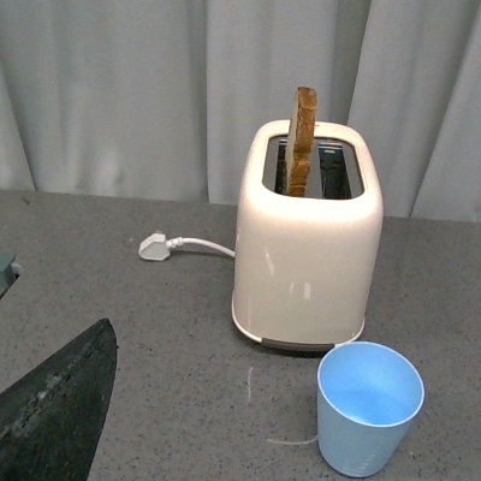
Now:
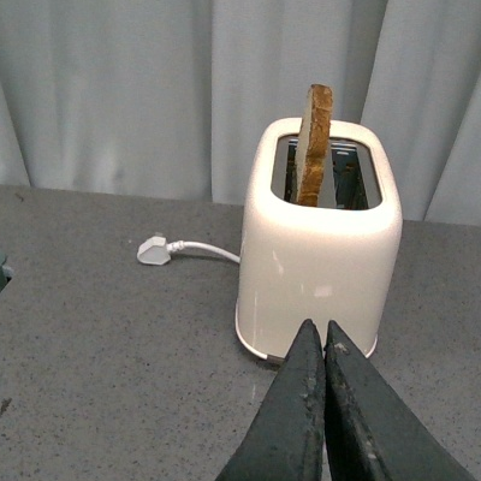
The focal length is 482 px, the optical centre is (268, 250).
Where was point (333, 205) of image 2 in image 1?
[319, 196]
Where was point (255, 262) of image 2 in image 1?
[248, 251]
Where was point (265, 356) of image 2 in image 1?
[259, 339]
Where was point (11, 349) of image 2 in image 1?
[22, 337]
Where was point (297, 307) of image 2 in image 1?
[288, 292]
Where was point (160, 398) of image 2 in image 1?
[162, 379]
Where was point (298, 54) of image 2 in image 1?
[288, 61]
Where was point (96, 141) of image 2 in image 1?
[98, 146]
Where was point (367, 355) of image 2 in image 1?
[355, 337]
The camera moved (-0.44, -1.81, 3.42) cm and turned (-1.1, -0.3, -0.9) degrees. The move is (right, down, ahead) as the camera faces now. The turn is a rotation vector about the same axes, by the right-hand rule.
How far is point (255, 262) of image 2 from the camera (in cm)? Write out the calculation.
Match in image 1: (248, 251)
Lens distortion: small
With the camera's turn undone = (248, 251) rotated by (1.1, 0.3, 0.9) degrees = (251, 241)
Parallax in y = 241 - 262 = -21 px
Pixels from centre = 241 - 250 = -9 px
Depth = (focal length · move down - pixels from centre · move ahead) / parallax = (482 · (-1.81) - (-9) · 3.42) / (-21) = (-872.42 - (-30.78)) / (-21) = -841.64 / (-21) = 40.1 cm
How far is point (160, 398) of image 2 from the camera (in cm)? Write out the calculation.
Match in image 1: (162, 379)
Lens distortion: small
With the camera's turn undone = (162, 379) rotated by (1.1, 0.3, 0.9) degrees = (163, 367)
Parallax in y = 367 - 398 = -31 px
Pixels from centre = 367 - 250 = 117 px
Depth = (focal length · move down - pixels from centre · move ahead) / parallax = (482 · (-1.81) - 117 · 3.42) / (-31) = (-872.42 - 400.14) / (-31) = -1272.56 / (-31) = 41.1 cm
